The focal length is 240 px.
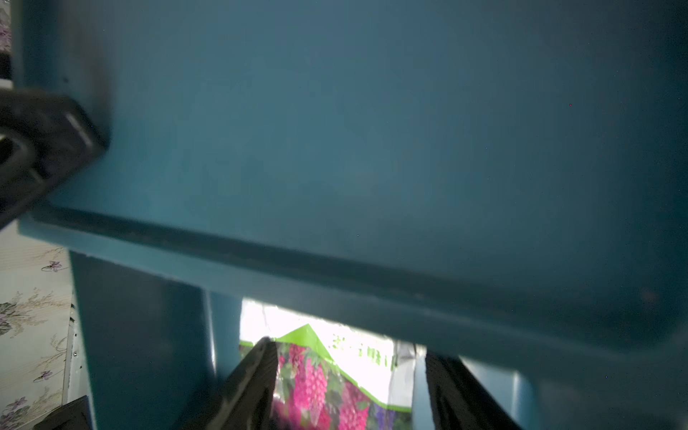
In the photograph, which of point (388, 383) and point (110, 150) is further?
point (388, 383)

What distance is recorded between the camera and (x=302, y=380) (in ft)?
0.419

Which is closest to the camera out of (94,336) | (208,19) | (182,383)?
(208,19)

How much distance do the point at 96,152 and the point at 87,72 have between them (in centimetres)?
2.1

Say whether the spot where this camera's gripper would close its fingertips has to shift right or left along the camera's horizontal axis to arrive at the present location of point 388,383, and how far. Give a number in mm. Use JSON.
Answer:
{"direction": "right", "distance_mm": 19}

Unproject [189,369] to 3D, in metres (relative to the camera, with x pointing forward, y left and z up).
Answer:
(0.150, 0.097, -0.090)

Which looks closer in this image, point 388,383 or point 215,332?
point 388,383

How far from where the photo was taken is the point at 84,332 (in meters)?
0.106

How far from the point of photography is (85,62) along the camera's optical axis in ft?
0.219

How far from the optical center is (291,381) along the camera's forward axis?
0.131 meters

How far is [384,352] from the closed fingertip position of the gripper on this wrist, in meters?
0.024

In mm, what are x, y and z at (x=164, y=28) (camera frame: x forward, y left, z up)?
(55, 41, 40)

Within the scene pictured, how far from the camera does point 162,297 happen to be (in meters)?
0.135

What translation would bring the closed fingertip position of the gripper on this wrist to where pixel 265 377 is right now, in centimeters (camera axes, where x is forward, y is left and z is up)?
(-1.9, 2.6, 0.2)

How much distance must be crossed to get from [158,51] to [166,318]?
135 mm

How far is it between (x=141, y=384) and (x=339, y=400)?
0.104 meters

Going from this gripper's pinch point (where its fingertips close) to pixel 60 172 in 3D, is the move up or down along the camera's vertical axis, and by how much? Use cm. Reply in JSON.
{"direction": "up", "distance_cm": 6.1}

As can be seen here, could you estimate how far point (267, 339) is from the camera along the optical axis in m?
0.088

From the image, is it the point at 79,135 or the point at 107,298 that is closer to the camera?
the point at 79,135

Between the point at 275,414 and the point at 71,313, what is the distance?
0.657 m

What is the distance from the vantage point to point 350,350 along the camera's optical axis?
115 mm

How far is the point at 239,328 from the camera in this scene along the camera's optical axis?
150 mm

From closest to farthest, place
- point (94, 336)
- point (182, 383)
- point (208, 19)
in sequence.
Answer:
point (208, 19) → point (94, 336) → point (182, 383)

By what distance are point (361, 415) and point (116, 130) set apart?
142mm

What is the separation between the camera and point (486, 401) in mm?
61

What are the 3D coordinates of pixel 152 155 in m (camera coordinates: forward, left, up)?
(0.061, 0.049, 0.014)
